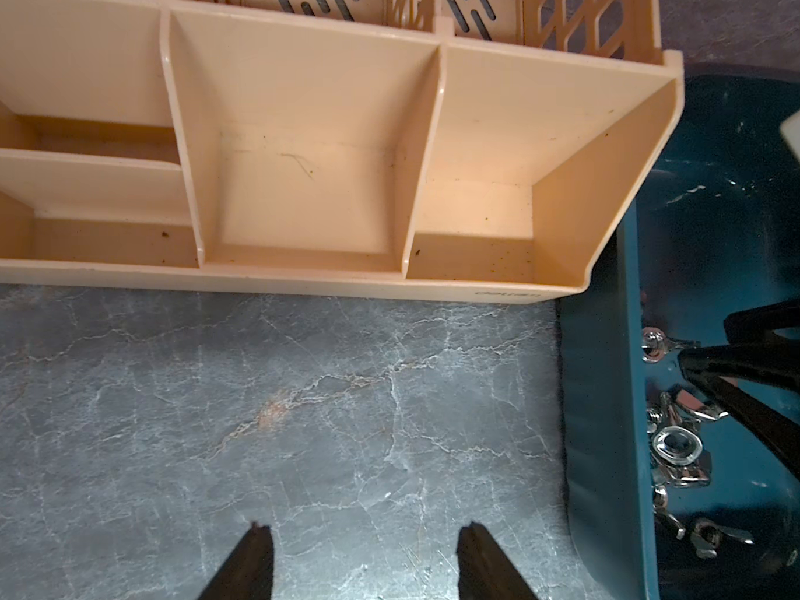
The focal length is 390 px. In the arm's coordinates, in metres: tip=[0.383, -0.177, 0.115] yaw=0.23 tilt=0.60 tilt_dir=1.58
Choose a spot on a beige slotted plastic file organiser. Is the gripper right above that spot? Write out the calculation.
Beige slotted plastic file organiser: pixel (56, 133)
Where the gripper would land: (335, 453)
Error right in the image ≈ -0.126 m
Error up in the image ≈ 0.137 m
Image right, in the arm's axes = (cos(yaw), sin(yaw)) = (cos(0.23), sin(0.23)) = (0.974, 0.228)
Image up, in the arm's axes = (-sin(yaw), cos(yaw)) = (-0.228, 0.974)
Move = error right × image right + error up × image up = -0.126 × (0.974, 0.228) + 0.137 × (-0.228, 0.974) = (-0.154, 0.105) m
Goal = tip + move = (0.383, -0.177) + (-0.154, 0.105) = (0.229, -0.072) m
Distance to move = √((-0.154)² + 0.105²) = 0.186 m
Lined up (within 0.02 m)? 0.186 ≥ 0.02, so no
